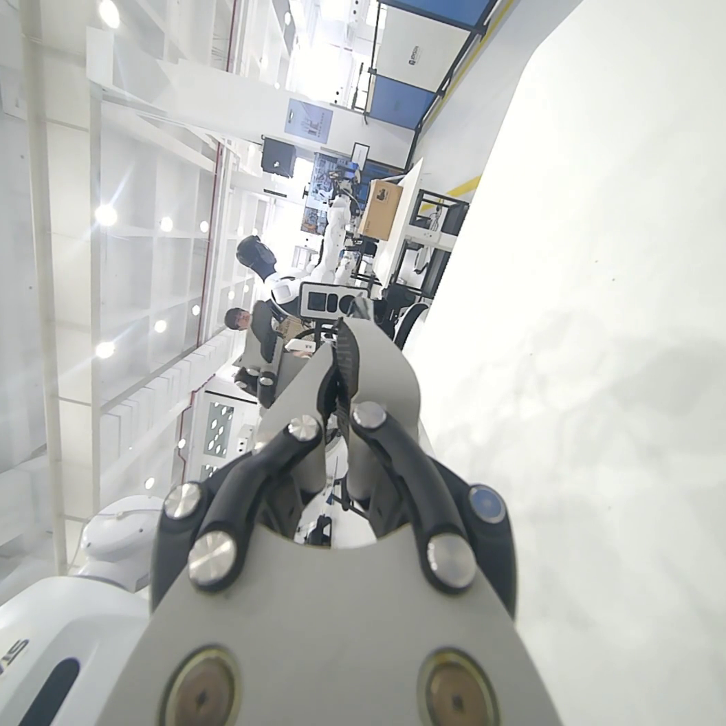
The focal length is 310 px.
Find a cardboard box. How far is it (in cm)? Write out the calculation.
Location: (385, 195)
Opposite edges: (372, 236), (388, 182)
Size in pixels = sqrt((388 - 372)**2 + (236 - 182)**2) = 56 px
Physical size ~ 29.6 cm
Distance = focal length * physical size / size in pixels = 310 * 29.6 / 56 = 163.9 cm
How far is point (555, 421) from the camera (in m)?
0.256
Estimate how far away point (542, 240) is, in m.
0.318
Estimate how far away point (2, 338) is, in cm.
304.5
